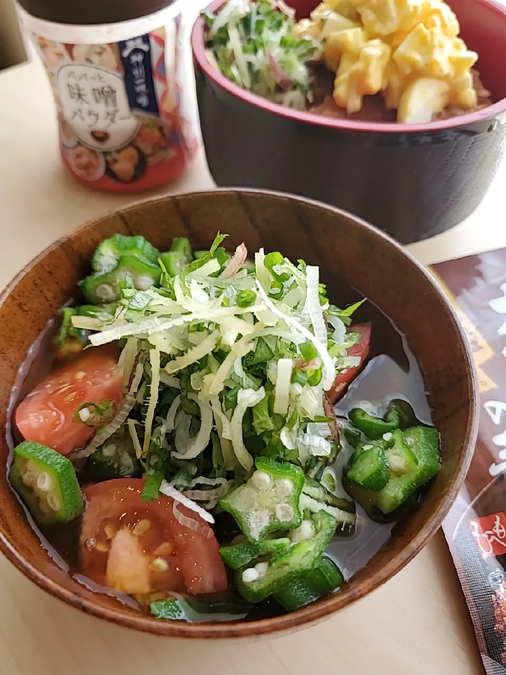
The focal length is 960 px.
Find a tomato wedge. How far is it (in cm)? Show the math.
Pixel: (146, 543)
Endpoints: (84, 515), (226, 581)
Span in pixels = sqrt((226 - 84)^2 + (581 - 515)^2) = 157 px
Real span ≈ 3.9 cm
Depth = focal length * real span / span in pixels = 960 * 3.9 / 157 = 23.8 cm
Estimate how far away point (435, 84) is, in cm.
30.3
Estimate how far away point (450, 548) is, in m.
0.26
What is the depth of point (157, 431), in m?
0.25
